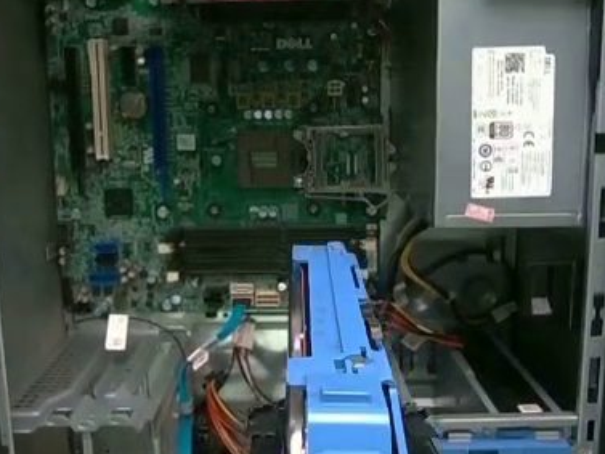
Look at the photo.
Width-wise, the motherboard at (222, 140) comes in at 24.5 cm.
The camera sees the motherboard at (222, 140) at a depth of 46.9 cm.
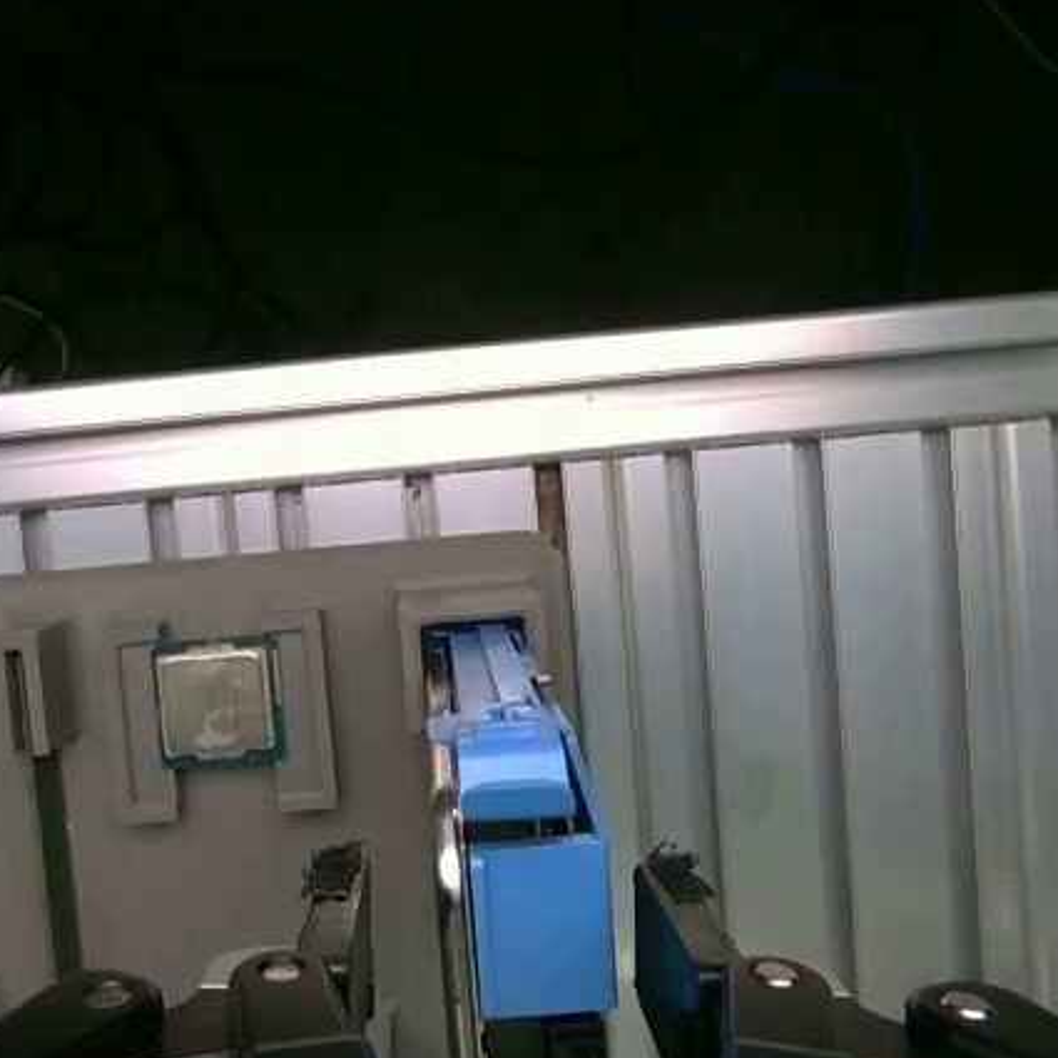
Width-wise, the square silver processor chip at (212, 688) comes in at 3.4 cm.
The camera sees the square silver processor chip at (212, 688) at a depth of 28.3 cm.
